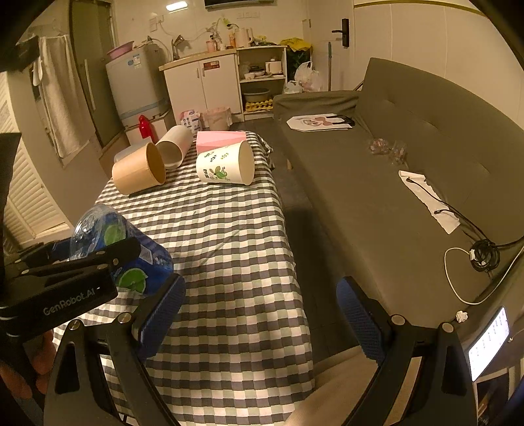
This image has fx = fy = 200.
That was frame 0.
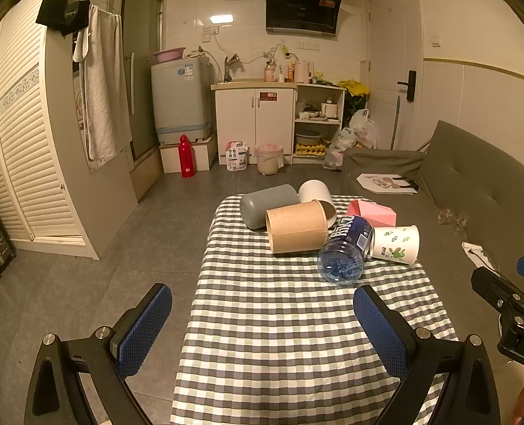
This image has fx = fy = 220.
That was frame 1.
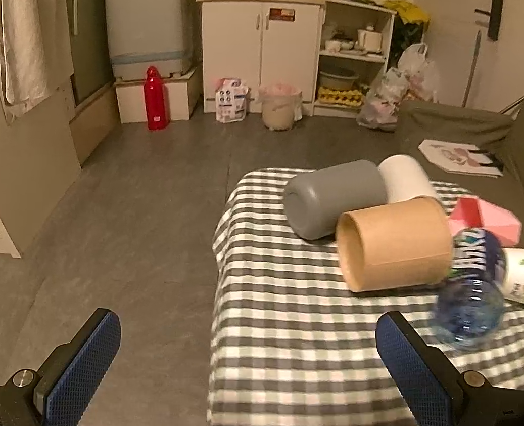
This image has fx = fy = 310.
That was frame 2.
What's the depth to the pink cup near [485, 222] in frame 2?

0.9 feet

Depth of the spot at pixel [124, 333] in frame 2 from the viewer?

2.4 feet

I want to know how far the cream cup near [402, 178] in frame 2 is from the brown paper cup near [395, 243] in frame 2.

0.4 feet

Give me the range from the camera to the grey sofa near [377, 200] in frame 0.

1.9 feet

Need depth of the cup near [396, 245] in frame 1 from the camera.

1.0 feet

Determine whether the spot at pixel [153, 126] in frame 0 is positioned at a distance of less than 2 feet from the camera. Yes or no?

no

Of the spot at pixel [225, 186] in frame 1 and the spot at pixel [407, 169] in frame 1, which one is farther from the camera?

the spot at pixel [225, 186] in frame 1

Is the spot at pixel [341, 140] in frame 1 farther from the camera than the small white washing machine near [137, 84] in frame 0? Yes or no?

yes

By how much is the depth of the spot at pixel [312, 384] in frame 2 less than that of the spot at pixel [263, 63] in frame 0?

4.8 feet

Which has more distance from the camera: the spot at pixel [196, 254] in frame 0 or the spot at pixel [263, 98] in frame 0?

the spot at pixel [263, 98] in frame 0

